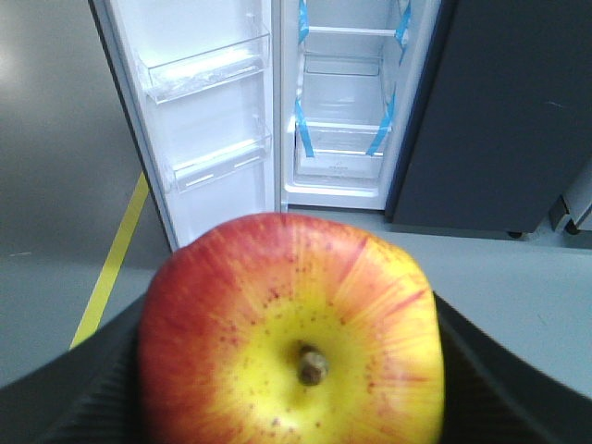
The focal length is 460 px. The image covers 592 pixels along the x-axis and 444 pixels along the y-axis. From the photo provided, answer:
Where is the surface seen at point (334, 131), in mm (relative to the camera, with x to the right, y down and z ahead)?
(120, -232, 1402)

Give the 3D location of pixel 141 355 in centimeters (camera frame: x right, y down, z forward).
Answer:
(-3.0, 2.9, 9.0)

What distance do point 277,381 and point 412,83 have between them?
122.6 cm

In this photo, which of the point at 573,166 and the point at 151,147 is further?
the point at 573,166

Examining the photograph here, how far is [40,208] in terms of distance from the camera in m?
1.610

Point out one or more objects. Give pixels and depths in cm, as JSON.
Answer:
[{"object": "fridge", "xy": [340, 92], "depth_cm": 160.1}, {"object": "apple", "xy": [291, 333], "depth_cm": 9.0}]

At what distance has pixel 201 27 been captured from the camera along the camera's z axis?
3.075 ft

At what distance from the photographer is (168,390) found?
86 millimetres

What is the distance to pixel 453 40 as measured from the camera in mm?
1038

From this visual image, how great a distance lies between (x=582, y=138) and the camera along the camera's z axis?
121.4 centimetres

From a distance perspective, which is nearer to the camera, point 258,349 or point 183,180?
point 258,349

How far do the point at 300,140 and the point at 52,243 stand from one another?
34.73 inches

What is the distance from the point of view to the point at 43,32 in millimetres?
2365

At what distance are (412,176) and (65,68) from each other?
172.8cm

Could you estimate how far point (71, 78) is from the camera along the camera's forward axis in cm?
211.3

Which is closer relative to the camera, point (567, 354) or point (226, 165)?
point (226, 165)

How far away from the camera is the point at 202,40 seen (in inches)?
37.65

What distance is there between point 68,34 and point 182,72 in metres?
1.786
